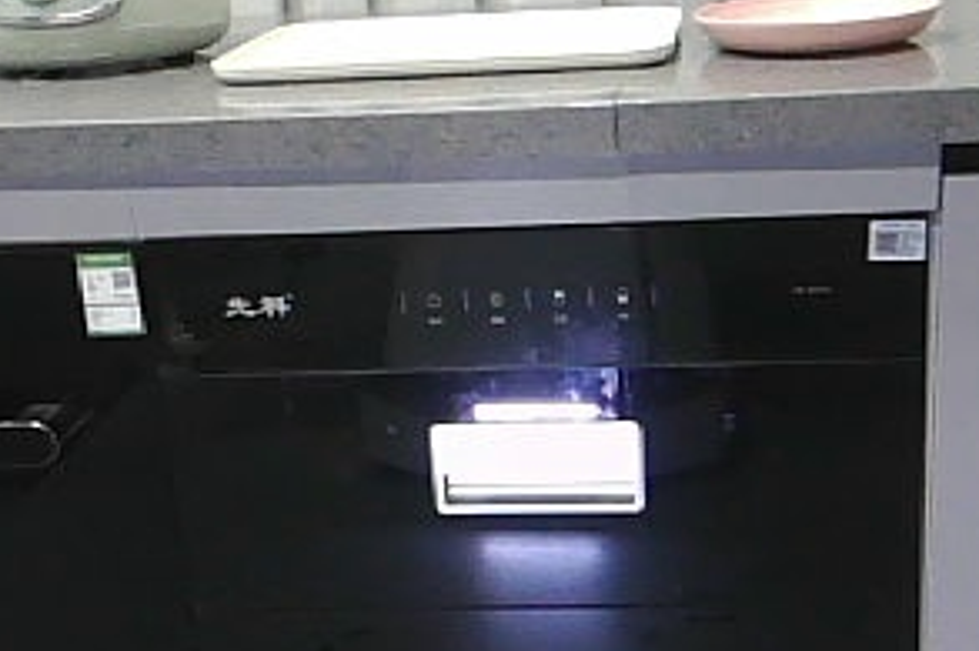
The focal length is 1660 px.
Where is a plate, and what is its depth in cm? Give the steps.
Pixel: (773, 35)
Edge pixels: (700, 21), (930, 21)
Apparent span = 930 - 700 = 230 px
Actual span ~ 18.4 cm
Distance from the camera = focal length * actual span / apparent span = 1660 * 18.4 / 230 = 132.8 cm
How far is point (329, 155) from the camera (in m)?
1.19
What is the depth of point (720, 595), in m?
1.31
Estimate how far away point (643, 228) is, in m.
1.21
